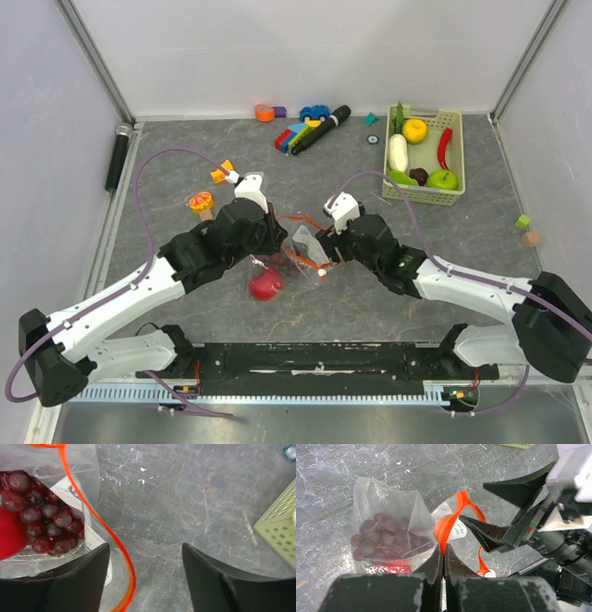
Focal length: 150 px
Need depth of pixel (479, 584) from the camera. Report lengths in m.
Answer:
approximately 0.033 m
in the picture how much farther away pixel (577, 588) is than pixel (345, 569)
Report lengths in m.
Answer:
approximately 0.080 m
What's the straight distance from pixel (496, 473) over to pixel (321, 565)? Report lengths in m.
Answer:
approximately 0.465 m
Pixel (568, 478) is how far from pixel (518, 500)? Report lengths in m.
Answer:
approximately 0.139 m
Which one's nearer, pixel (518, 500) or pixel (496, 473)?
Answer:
pixel (518, 500)
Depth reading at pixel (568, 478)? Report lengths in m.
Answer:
approximately 0.114 m
